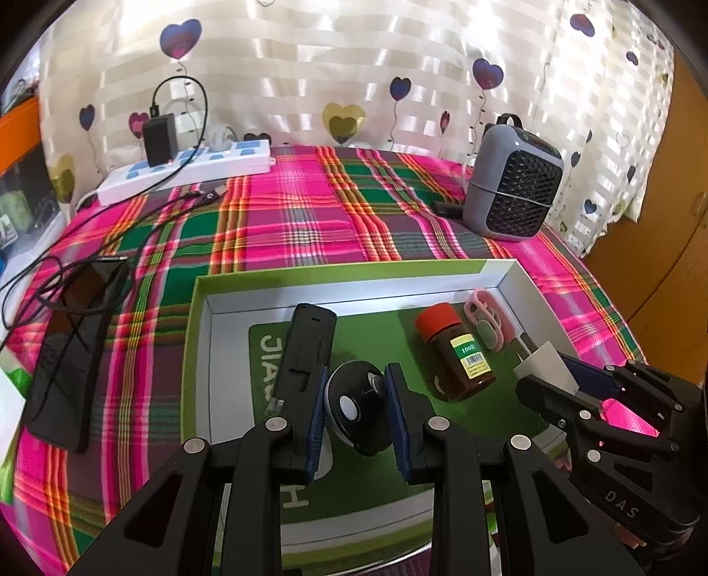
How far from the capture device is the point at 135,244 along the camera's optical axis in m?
0.195

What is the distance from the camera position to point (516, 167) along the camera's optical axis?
209 mm

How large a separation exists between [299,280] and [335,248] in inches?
2.89

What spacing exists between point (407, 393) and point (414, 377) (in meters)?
0.066

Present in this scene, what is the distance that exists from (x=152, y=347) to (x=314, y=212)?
0.189 metres

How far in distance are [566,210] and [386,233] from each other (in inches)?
32.17

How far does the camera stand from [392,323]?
0.180m

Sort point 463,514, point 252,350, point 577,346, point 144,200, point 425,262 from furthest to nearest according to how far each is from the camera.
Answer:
point 144,200 → point 577,346 → point 425,262 → point 252,350 → point 463,514

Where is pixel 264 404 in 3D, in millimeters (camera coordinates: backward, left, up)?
(-132, 47, -55)

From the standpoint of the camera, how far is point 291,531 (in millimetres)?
91

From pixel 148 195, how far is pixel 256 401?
30.4 centimetres

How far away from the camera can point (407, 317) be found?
0.608ft

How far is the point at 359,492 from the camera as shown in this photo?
0.360 ft

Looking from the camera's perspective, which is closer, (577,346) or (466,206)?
(577,346)

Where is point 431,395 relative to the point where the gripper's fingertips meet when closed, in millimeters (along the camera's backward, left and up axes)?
(-19, -47, -21)

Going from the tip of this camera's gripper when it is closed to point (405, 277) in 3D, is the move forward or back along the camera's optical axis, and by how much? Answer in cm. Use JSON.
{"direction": "forward", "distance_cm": 5.1}

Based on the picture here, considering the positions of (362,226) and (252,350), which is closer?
(252,350)

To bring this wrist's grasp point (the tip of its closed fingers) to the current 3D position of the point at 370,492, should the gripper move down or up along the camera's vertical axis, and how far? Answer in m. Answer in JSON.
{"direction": "down", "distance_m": 0.059}

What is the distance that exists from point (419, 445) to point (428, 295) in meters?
0.143

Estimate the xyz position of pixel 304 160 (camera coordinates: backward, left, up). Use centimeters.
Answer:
(-34.8, 7.0, 20.1)

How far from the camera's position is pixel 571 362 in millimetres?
128

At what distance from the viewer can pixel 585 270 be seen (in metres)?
0.299

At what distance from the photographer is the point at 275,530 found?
46 mm

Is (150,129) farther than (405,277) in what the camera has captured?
Yes

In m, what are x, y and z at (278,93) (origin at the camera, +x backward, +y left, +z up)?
(-0.307, 0.110, 0.306)

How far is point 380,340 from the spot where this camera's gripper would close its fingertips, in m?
0.045

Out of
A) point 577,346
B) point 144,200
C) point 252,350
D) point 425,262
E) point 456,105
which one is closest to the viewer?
point 252,350
